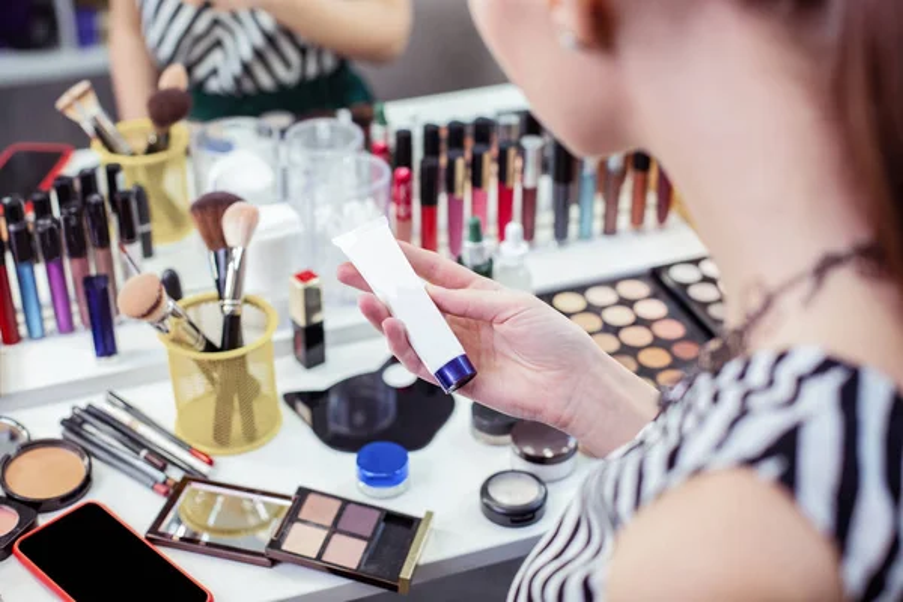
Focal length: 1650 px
Tell me which of the eyeshadow palette at pixel (635, 325) and the makeup brush at pixel (235, 268) sits nearer to the lens. Answer: the makeup brush
How long is the lip gloss tube at pixel (408, 301) physically? Give it in cm. Answer: 11.6 centimeters
Compute the real length of the mesh pencil cup at pixel (226, 381). Give it in cm. Answer: 10.7 centimeters
How far would I have to move to get from the makeup brush at pixel (235, 268) to the lip gloss tube at pixel (408, 301) in a straight line? Give it in cm. Answer: 14.3 centimeters
